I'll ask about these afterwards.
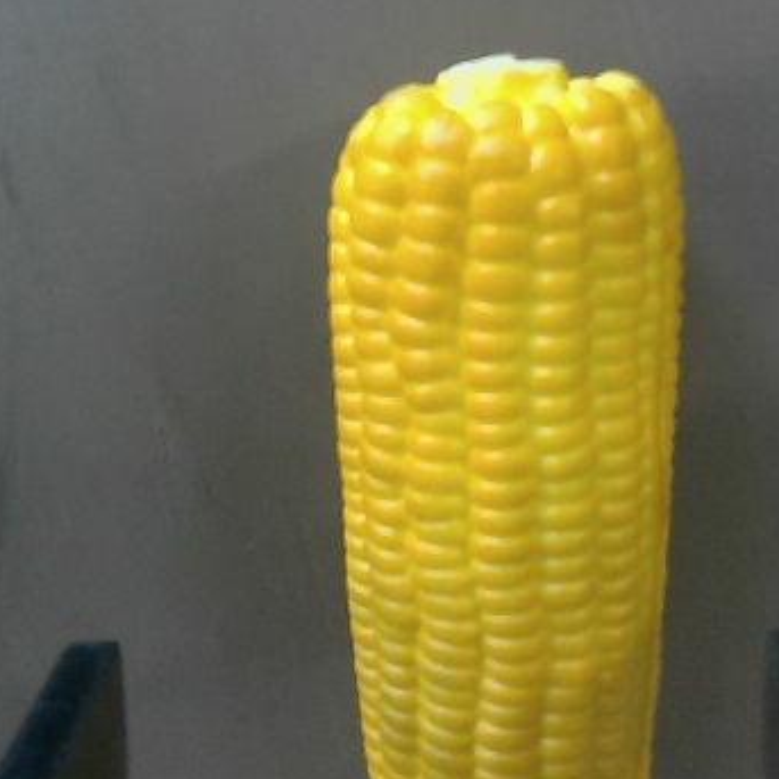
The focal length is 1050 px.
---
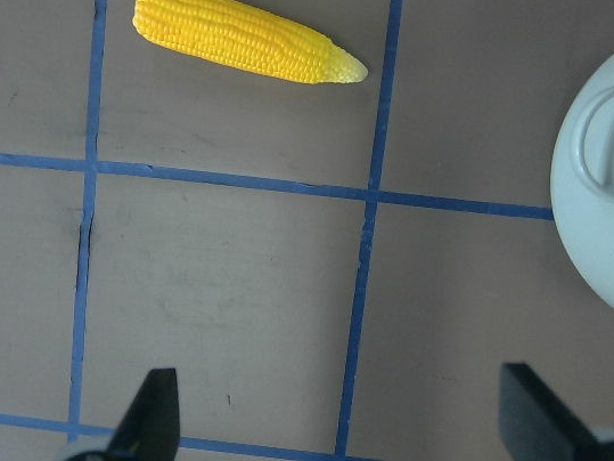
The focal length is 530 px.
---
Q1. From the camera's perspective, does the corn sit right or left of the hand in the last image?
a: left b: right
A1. a

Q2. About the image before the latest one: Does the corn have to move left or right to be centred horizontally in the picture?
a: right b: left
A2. b

